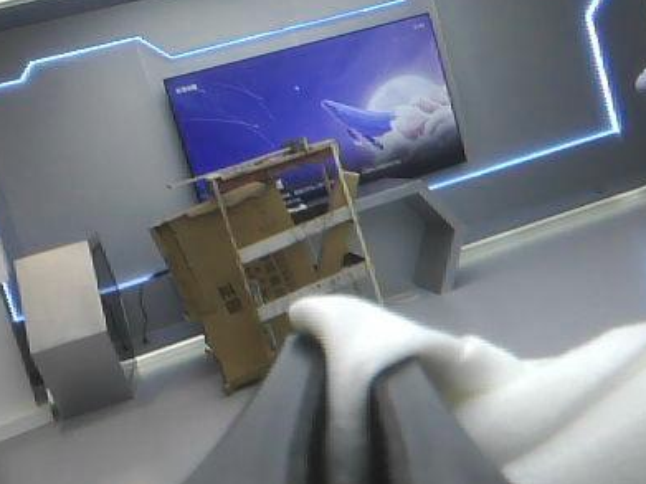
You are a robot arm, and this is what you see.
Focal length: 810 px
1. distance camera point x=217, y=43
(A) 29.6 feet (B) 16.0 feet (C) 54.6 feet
(B)
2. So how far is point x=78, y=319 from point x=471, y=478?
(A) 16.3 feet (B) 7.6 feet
(A)
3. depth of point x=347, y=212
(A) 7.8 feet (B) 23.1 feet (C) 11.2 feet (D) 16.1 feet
(D)
